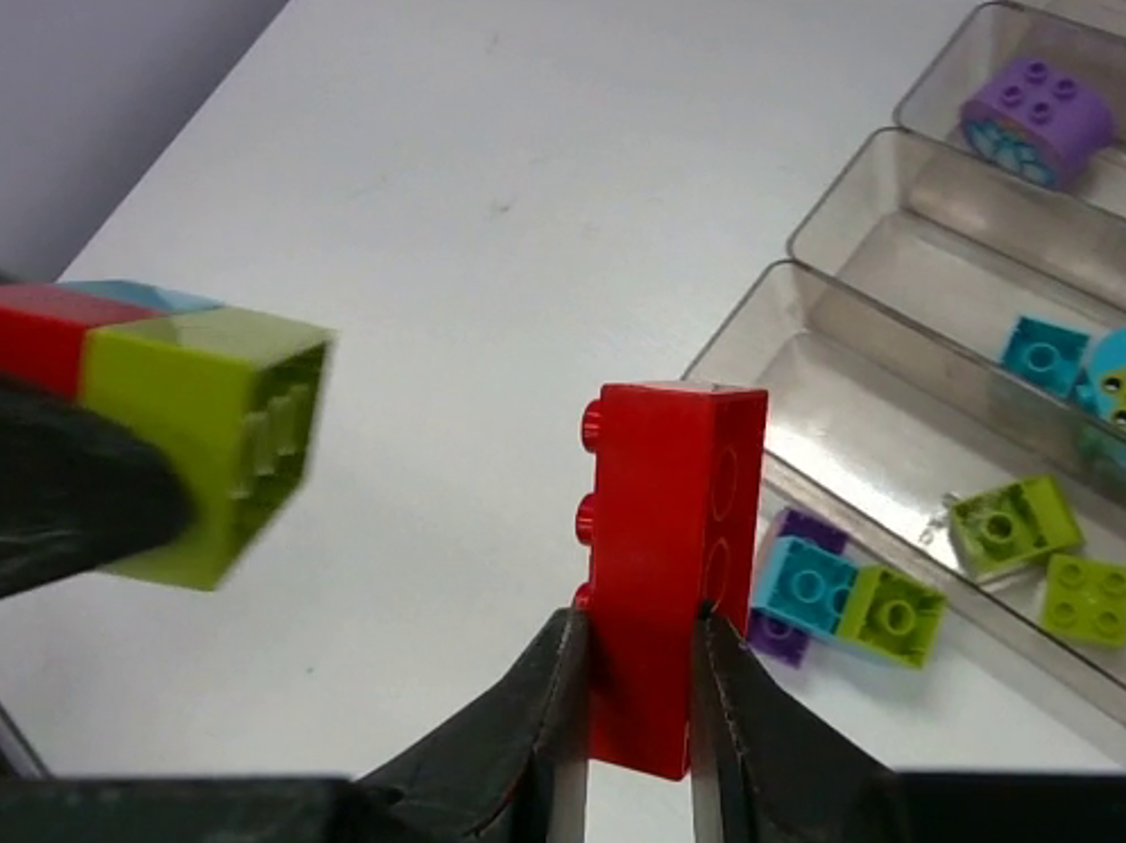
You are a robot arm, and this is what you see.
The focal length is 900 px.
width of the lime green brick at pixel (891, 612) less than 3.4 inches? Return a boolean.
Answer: True
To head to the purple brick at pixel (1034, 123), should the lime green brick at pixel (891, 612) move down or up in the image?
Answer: Up
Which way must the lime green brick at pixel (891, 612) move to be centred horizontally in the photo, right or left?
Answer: Left
